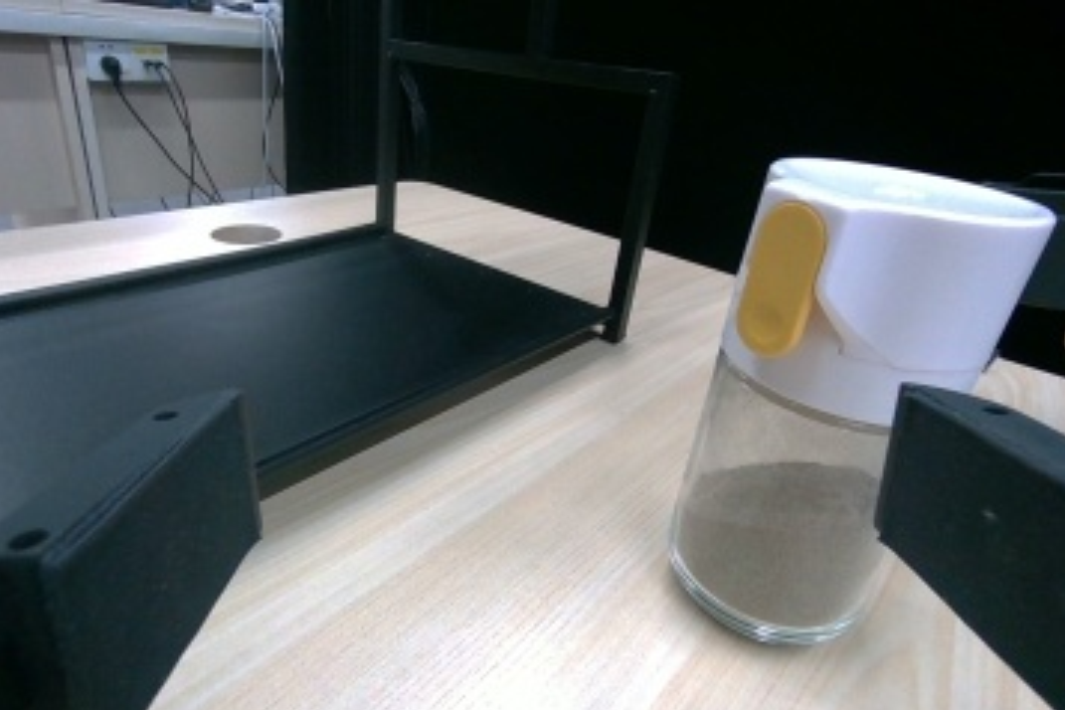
**What is the true length of the yellow button, not its size in pixels? Report lengths in mm. Tell me briefly.**
27 millimeters.

**Can I get the width of the yellow button? Report lengths in mm. Tell me briefly.**
12 millimeters wide.

**Using depth, how far is the white cap at pixel (893, 252) from the brown powder at pixel (780, 547)? Report lengths in mm. Tell me briefly.**
Somewhere around 71 millimeters.

**Checking: how far is the white cap from my camera right now? Report lengths in mm. Tell me briefly.**
Its depth is about 107 millimeters.

**The yellow button — depth? Report lengths in mm. Tell me briefly.**
Its depth is about 113 millimeters.

